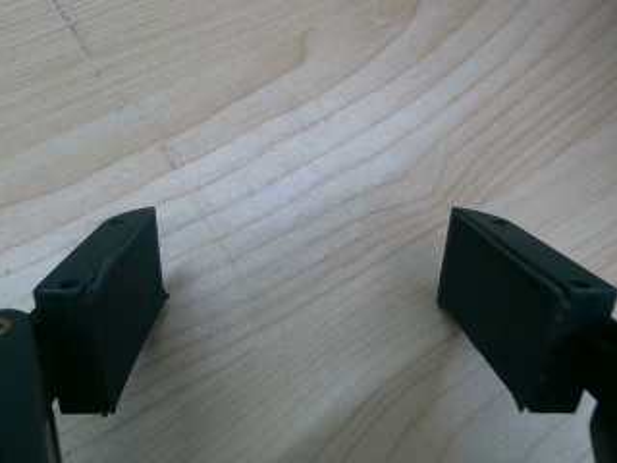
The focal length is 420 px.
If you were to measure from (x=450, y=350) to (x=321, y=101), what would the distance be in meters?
0.085

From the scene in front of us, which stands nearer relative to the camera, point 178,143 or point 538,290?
point 538,290

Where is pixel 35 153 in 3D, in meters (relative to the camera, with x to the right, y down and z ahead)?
(-0.082, -0.024, 0.119)

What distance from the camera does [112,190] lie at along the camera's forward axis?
11.6 centimetres

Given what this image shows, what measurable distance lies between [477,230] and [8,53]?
15.9 cm

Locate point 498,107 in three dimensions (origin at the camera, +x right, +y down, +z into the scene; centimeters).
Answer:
(6.2, -4.1, 14.3)

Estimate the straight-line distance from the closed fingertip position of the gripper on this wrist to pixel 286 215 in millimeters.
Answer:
14

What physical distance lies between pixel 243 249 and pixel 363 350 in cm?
4.0

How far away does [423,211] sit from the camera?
0.123 m

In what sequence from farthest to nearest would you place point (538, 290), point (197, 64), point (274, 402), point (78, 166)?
point (197, 64)
point (78, 166)
point (274, 402)
point (538, 290)

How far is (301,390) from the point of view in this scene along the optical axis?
96 mm

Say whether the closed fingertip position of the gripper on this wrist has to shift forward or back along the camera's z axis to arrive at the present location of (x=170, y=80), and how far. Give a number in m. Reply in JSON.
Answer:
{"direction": "forward", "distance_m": 0.023}

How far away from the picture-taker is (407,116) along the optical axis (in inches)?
5.44

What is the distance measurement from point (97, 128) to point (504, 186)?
0.410 feet

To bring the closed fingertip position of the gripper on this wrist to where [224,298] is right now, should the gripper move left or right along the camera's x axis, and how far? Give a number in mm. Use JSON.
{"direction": "left", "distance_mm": 21}

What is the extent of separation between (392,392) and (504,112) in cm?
9.8

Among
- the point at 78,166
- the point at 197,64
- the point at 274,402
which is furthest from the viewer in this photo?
the point at 197,64

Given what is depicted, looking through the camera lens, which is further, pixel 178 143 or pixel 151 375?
pixel 178 143

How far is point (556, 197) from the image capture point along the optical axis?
0.129 m

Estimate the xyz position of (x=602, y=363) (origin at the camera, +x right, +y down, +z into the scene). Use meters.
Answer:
(0.045, 0.020, 0.068)

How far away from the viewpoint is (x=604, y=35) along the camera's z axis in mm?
163

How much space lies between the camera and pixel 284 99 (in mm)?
137

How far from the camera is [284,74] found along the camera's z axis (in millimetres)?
142

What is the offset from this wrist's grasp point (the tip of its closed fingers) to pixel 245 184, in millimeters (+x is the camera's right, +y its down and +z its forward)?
(-17, -21, 8)

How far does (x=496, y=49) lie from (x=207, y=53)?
10.3 cm

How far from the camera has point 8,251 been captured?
0.104m

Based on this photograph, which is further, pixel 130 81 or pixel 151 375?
pixel 130 81
